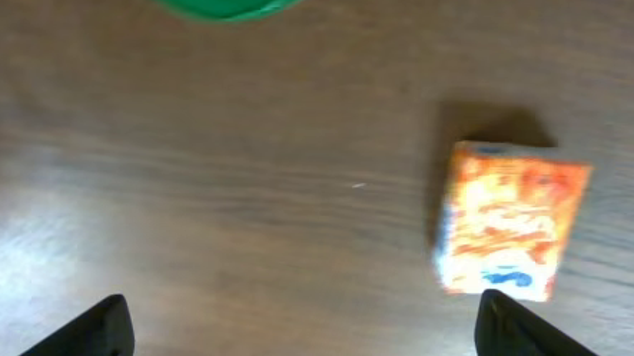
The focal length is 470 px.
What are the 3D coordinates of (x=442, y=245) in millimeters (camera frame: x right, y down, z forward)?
(61, 33, 231)

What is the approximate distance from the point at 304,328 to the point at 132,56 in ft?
0.58

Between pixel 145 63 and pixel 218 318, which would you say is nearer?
pixel 145 63

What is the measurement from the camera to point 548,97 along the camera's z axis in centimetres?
21.6

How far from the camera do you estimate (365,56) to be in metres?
0.21

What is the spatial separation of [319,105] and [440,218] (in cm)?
8.6

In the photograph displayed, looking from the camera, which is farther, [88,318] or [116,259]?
[116,259]

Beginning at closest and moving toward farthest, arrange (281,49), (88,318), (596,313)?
1. (88,318)
2. (281,49)
3. (596,313)

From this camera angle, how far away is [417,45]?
21.1 cm

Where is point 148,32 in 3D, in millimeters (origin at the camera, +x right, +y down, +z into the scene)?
(-81, -70, 217)

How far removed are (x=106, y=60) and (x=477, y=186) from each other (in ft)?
0.61

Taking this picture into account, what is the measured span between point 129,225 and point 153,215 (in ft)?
0.06

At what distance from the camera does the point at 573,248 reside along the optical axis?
24.5cm

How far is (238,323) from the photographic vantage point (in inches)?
11.05

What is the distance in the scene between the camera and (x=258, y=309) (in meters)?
0.28

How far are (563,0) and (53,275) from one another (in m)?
0.31

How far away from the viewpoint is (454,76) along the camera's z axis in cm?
21.5

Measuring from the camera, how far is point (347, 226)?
250 millimetres

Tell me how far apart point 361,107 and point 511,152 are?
0.238 feet

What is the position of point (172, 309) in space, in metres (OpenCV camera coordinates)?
(-0.087, 0.079, 0.281)

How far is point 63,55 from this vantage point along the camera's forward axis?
0.22 meters

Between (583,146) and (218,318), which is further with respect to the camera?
(218,318)

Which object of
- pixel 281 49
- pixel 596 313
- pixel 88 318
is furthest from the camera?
pixel 596 313
